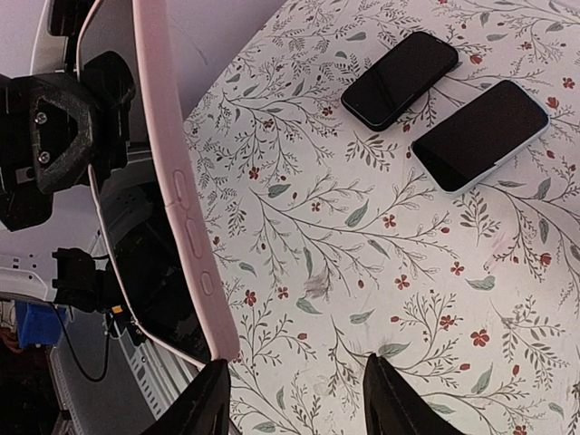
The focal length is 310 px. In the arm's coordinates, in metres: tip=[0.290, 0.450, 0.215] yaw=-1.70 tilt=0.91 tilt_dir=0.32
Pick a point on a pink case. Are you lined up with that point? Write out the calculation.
Pink case: pixel (172, 162)
Where the gripper would land, going straight down: (403, 336)
Offset right in the image: about -0.011 m
Offset up in the image: about 0.059 m
Image right, in the arm's axes = (cos(yaw), sin(yaw)) = (cos(-1.70), sin(-1.70)) = (-0.129, -0.992)
Image up, in the arm's axes = (-sin(yaw), cos(yaw)) = (0.992, -0.129)
Move = offset right * image right + offset up * image up = -0.011 * (-0.129, -0.992) + 0.059 * (0.992, -0.129) = (0.060, 0.003) m
New position = tip + move = (0.290, 0.450) + (0.060, 0.003) = (0.350, 0.453) m
Length of the move = sqrt(0.060^2 + 0.003^2) = 0.060 m
Lined up (within 0.02 m)? 0.060 >= 0.02, so no
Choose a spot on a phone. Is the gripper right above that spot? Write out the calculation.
Phone: pixel (385, 91)
Where the gripper would land, going straight down: (403, 336)
Offset right in the image: about 0.022 m (measured in the arm's xy plane; from this camera angle, the point appears left of the landing spot)
Offset up in the image: about 0.263 m
Image right, in the arm's axes = (cos(yaw), sin(yaw)) = (cos(-1.70), sin(-1.70)) = (-0.129, -0.992)
Image up, in the arm's axes = (-sin(yaw), cos(yaw)) = (0.992, -0.129)
Move = offset right * image right + offset up * image up = 0.022 * (-0.129, -0.992) + 0.263 * (0.992, -0.129) = (0.258, -0.056) m
New position = tip + move = (0.290, 0.450) + (0.258, -0.056) = (0.548, 0.394) m
Length of the move = sqrt(0.258^2 + (-0.056)^2) = 0.264 m
Lined up (within 0.02 m)? 0.264 >= 0.02, so no
